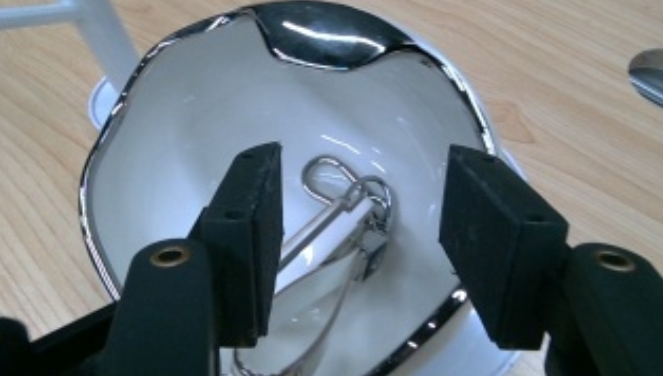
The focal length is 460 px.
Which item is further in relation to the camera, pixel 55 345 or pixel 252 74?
pixel 252 74

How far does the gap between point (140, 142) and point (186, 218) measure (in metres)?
0.043

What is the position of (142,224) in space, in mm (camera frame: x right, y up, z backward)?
(-69, -13, -167)

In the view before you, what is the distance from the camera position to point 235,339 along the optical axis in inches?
3.15

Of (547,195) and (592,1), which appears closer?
(547,195)

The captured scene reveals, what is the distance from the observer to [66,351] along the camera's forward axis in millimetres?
66

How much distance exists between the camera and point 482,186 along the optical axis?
0.088 m

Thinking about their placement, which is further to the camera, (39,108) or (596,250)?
(39,108)

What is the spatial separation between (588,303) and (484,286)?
0.076ft

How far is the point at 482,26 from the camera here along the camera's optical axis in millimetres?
291

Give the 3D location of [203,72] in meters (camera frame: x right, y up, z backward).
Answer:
(-0.046, 0.042, -0.164)

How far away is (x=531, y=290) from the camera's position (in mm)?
79

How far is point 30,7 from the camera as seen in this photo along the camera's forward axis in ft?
0.550

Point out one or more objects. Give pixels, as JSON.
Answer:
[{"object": "metal wire clip", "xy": [351, 199]}]

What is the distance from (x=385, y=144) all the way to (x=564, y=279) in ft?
0.377

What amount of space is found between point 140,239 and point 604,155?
232 millimetres

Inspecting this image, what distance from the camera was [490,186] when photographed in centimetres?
8.7

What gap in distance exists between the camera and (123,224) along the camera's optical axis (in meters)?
0.155
